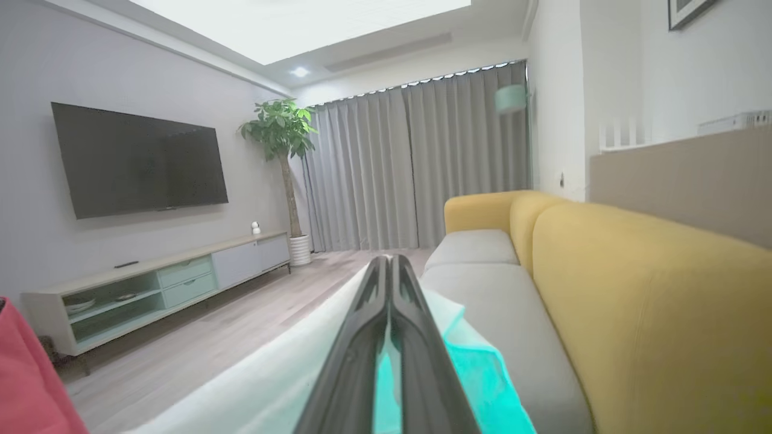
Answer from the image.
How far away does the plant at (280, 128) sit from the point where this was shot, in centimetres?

342.1 centimetres

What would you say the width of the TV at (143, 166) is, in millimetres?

724 millimetres

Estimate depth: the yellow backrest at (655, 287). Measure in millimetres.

505 millimetres

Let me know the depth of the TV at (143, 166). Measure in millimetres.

2210 millimetres

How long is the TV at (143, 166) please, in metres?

1.212 metres

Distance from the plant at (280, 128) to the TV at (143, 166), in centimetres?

154.6 centimetres

